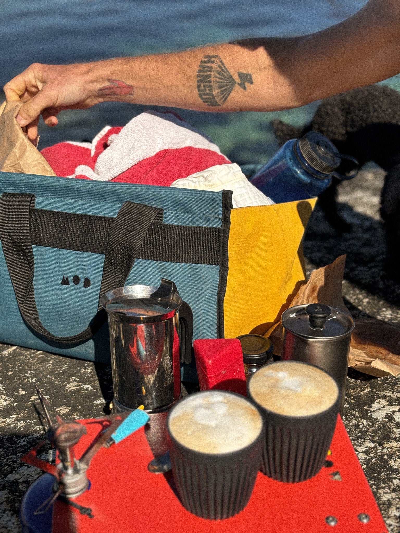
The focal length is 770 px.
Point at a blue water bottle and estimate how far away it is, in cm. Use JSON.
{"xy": [301, 169], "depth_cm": 127.5}
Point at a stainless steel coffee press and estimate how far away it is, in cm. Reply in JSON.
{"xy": [147, 344], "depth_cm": 101.2}
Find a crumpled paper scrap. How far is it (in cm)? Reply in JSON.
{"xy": [316, 293], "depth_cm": 121.7}
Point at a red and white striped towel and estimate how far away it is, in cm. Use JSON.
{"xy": [155, 159], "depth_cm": 126.7}
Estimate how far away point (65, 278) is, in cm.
117.7
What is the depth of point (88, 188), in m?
1.141
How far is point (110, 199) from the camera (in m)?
1.143
